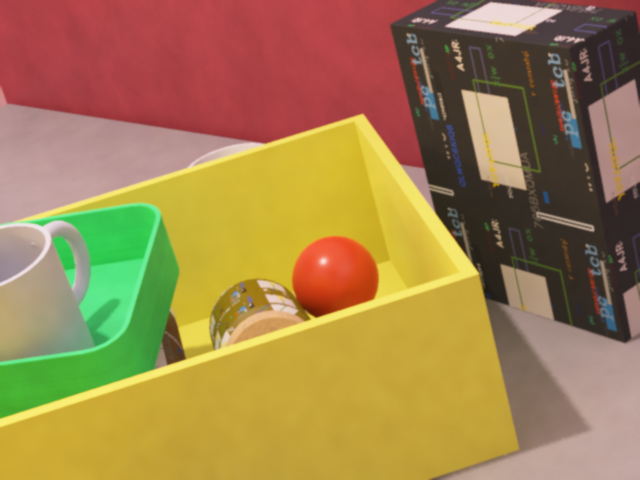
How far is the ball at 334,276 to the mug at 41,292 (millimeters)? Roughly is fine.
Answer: Roughly 184 mm.
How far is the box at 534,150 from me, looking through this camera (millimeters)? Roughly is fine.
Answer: That's 975 mm.
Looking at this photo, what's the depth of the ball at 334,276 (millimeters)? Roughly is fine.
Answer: Looks like 972 mm.
